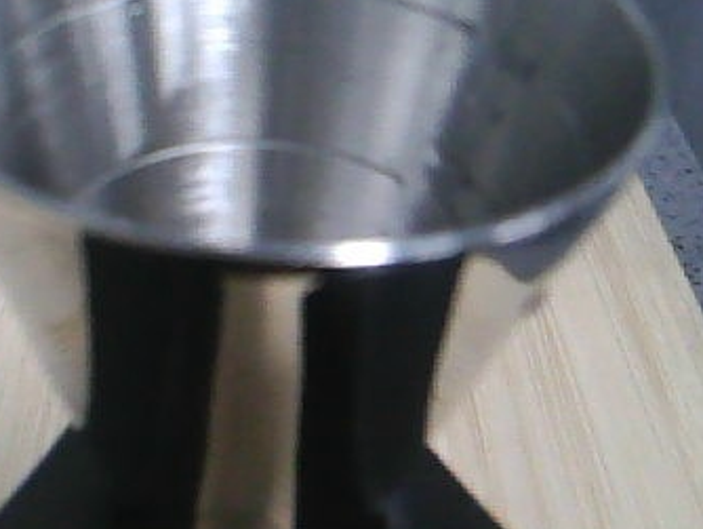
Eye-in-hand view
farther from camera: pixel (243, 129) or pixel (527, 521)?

It would be pixel (527, 521).

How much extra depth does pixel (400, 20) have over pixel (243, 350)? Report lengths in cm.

Estimated 4.0cm.

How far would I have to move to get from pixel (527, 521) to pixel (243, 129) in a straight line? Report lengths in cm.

Somewhere around 11.4cm.

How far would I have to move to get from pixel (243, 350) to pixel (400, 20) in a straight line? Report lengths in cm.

Best guess: 5.1cm.

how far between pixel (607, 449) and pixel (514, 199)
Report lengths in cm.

roughly 12.8cm

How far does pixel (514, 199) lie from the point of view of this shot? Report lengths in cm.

Roughly 10.1cm from the viewpoint.

